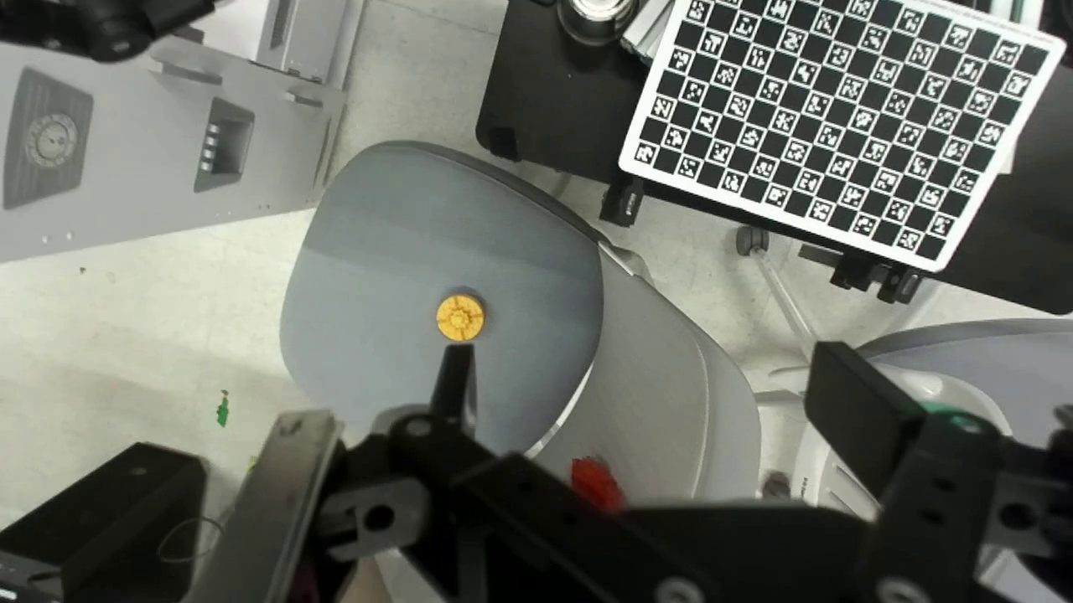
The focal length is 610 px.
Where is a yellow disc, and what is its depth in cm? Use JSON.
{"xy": [459, 315], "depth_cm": 95.3}
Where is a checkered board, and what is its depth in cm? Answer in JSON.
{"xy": [832, 114], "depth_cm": 55.2}
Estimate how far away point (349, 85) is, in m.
1.343
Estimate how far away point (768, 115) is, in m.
0.557
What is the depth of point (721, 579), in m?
0.079
